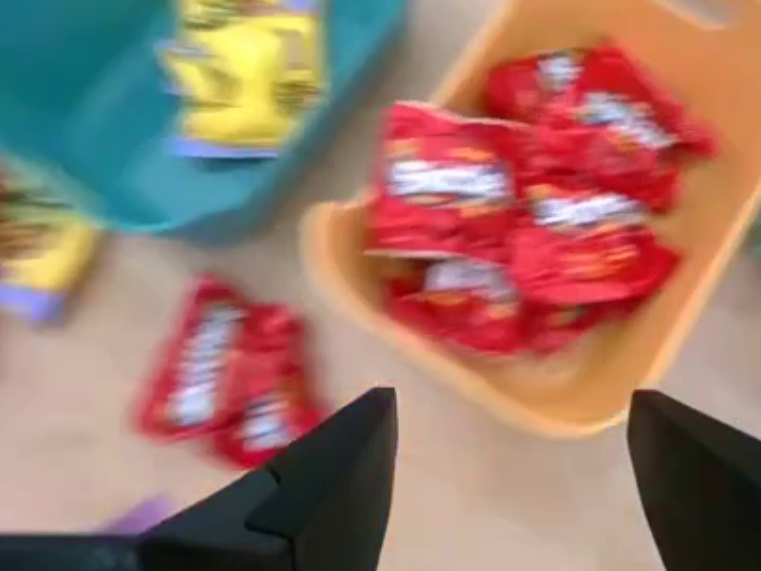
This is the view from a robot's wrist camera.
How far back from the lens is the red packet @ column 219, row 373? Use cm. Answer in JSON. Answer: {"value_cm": 28.0}
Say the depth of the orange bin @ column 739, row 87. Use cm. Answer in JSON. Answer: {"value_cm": 28.6}
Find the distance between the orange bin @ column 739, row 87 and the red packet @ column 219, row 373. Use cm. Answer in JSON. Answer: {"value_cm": 27.6}
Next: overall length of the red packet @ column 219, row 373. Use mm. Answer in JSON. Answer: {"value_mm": 74}
